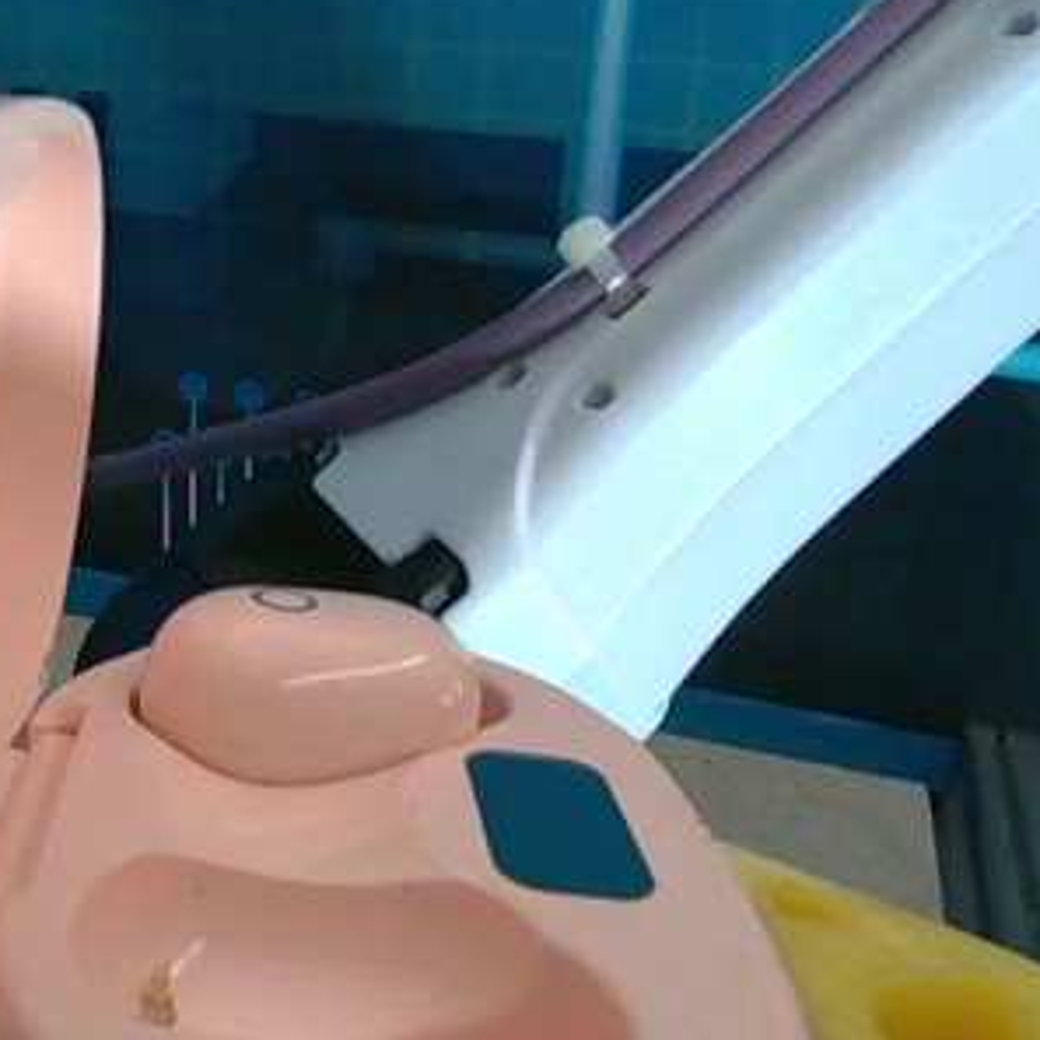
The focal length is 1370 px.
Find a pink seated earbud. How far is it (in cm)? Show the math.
Position in the image: (281, 688)
Edge pixels: (141, 686), (481, 686)
Size in pixels = 481 - 141 = 340 px
Real size ~ 2.3 cm
Distance from the camera = focal length * real size / size in pixels = 1370 * 2.3 / 340 = 9.3 cm
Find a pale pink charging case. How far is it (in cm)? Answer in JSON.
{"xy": [271, 1020], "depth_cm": 7.0}
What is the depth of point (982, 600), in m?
0.708
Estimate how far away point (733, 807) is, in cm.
66.2
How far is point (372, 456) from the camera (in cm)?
23.4
